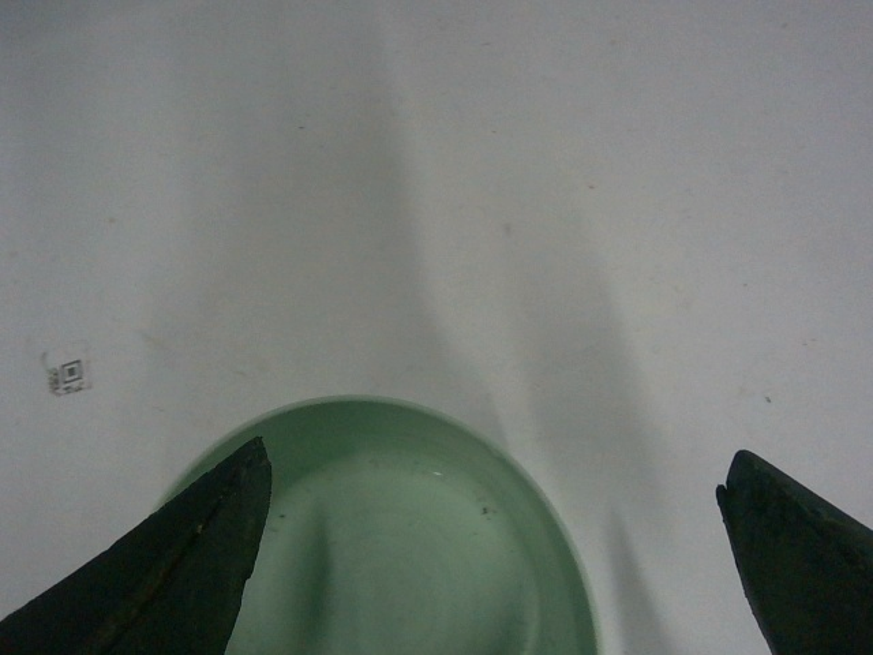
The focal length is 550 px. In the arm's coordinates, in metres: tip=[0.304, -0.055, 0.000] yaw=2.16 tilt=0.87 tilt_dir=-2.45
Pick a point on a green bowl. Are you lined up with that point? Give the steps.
Green bowl: at (411, 534)
Where the gripper would land if lowered straight down: (508, 490)
Gap right in the picture ≈ -0.032 m
Gap up in the picture ≈ -0.014 m
Picture right, in the arm's axes = (cos(yaw), sin(yaw)) = (cos(2.16), sin(2.16)) = (-0.556, 0.831)
Picture up, in the arm's axes = (-sin(yaw), cos(yaw)) = (-0.831, -0.556)
Move = gap right * picture right + gap up * picture up = -0.032 * (-0.556, 0.831) + (-0.014) * (-0.831, -0.556) = (0.029, -0.019) m
Goal = tip + move = (0.304, -0.055) + (0.029, -0.019) = (0.333, -0.074) m
Length of the move = sqrt(0.029^2 + (-0.019)^2) = 0.035 m
Lined up (within 0.02 m)? 0.035 >= 0.02, so no
